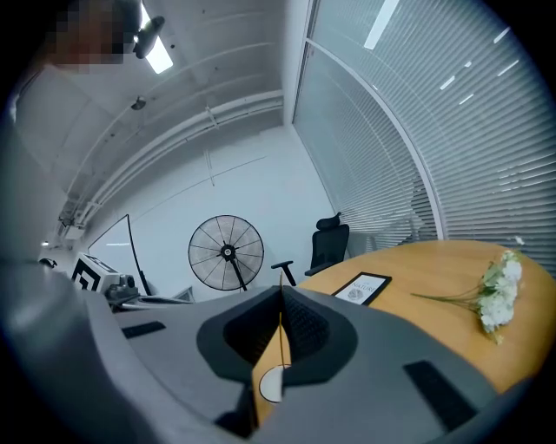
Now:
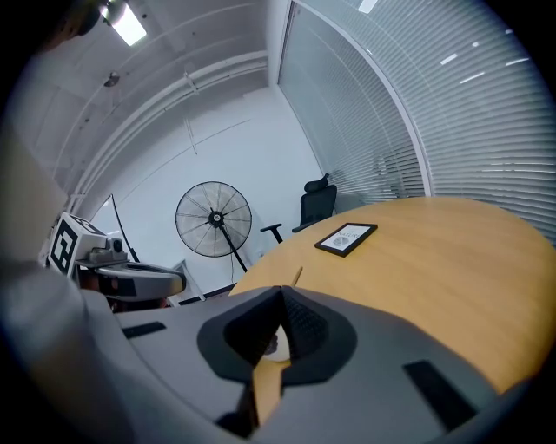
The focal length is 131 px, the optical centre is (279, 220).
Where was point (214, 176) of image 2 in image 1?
[229, 209]
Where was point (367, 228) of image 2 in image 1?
[382, 280]
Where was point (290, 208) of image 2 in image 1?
[301, 245]
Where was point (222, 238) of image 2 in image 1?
[232, 272]
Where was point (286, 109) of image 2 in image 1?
[299, 148]
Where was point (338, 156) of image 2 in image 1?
[350, 196]
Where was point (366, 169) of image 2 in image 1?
[377, 207]
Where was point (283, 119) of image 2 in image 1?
[297, 157]
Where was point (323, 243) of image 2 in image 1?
[338, 295]
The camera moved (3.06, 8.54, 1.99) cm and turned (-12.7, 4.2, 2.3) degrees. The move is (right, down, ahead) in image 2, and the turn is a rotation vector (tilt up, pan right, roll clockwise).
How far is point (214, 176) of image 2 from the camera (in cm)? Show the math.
Match in image 1: (229, 209)
Lens distortion: too large to triangulate
Depth ≈ 153.2 cm
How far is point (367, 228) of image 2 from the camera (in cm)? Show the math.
Match in image 1: (382, 280)
Lens distortion: too large to triangulate
Depth ≈ 42.6 cm
